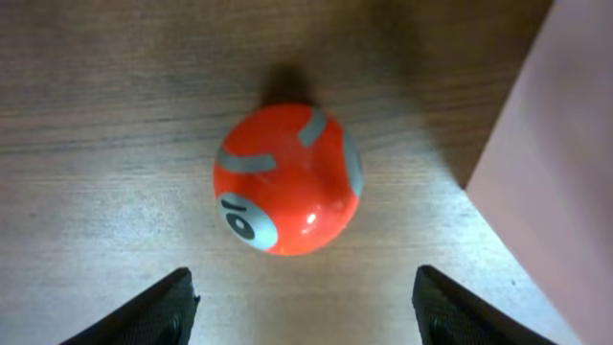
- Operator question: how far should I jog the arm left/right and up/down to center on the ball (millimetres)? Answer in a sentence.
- Centering the claw on the ball means moving it 5 mm to the left and 24 mm up.
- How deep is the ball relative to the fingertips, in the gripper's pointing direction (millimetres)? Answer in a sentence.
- Along the gripper's pointing direction, the ball lies ahead of the fingertips by 20 mm.
